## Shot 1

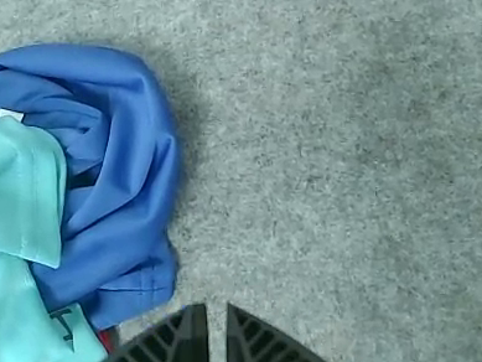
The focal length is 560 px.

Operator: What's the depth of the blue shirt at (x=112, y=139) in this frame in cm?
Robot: Somewhere near 27.5cm.
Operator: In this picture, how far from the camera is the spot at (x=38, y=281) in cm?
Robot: About 24.5cm.
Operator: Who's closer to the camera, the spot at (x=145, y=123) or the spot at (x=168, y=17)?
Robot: Closer: the spot at (x=145, y=123)
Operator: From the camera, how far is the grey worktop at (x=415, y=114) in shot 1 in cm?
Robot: The grey worktop at (x=415, y=114) in shot 1 sits about 28.9cm away.
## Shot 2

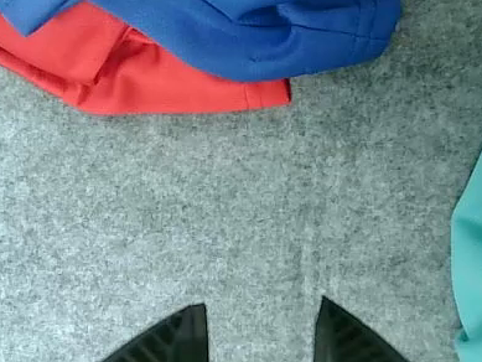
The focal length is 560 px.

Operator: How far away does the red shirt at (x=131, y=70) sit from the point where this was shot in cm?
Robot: 22.6cm from the camera.
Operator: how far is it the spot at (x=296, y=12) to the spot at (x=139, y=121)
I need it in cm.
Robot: Around 8.1cm, point to point.
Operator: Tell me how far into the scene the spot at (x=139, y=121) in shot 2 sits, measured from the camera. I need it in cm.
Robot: 24.1cm.
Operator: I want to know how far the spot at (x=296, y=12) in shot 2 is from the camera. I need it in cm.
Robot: The camera is 20.4cm from the spot at (x=296, y=12) in shot 2.
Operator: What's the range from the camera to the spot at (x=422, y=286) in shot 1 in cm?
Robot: Close to 27.6cm.
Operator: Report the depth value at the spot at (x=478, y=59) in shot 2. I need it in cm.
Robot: Somewhere near 22.6cm.
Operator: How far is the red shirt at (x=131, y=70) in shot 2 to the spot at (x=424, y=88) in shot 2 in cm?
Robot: Approximately 11.7cm.
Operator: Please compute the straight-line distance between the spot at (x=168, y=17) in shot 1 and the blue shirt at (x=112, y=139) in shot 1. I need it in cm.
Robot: That's roughly 8.1cm.
